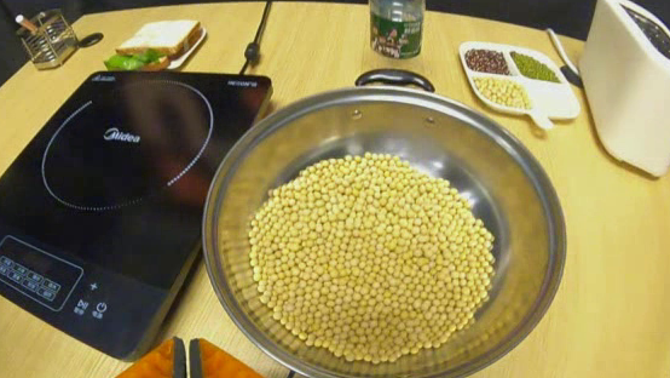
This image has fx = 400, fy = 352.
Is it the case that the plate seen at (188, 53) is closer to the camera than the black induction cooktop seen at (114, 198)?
no
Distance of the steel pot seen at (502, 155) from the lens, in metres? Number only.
0.288
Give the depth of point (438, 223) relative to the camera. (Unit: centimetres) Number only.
29.9
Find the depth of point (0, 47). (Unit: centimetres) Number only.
65.9
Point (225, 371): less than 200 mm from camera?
yes
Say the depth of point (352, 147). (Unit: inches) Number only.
13.3
